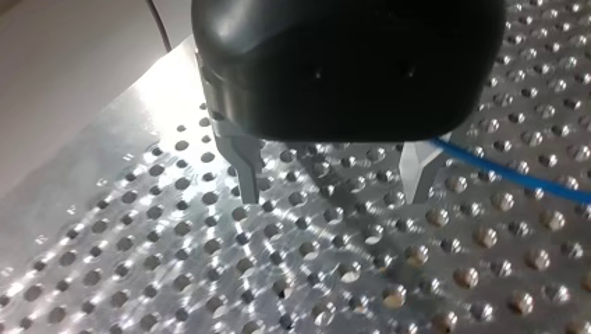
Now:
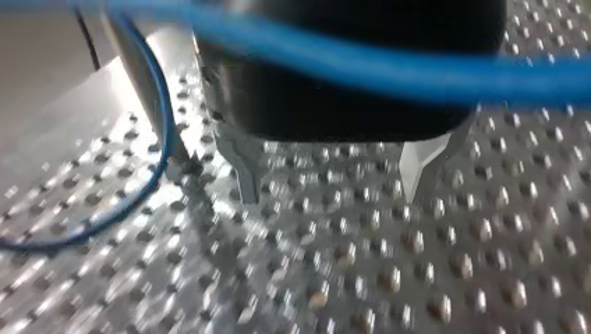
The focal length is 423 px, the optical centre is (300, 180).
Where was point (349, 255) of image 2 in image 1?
[459, 186]
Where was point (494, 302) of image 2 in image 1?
out of view
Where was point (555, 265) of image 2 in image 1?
out of view
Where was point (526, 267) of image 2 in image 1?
out of view
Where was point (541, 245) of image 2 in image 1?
out of view
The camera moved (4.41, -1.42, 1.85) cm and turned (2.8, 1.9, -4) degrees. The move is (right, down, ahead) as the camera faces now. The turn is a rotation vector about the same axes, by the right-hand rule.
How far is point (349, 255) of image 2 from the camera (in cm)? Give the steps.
Match in image 1: (459, 186)
Lens distortion: small
Corrected for the turn = (459, 186) rotated by (-2.8, -1.9, 4) degrees = (442, 217)
Shift in x = 442 - 349 = 93 px
Pixels from centre = 442 - 300 = 142 px
Depth = (focal length * move right - pixels from centre * move ahead) / shift = (423 * 4.41 - 142 * 1.85) / 93 = (1865.43 - 262.7) / 93 = 1602.73 / 93 = 17.2 cm
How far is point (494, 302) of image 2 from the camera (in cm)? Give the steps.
Match in image 1: out of view, so can't triangulate
Depth ≈ 15.6 cm
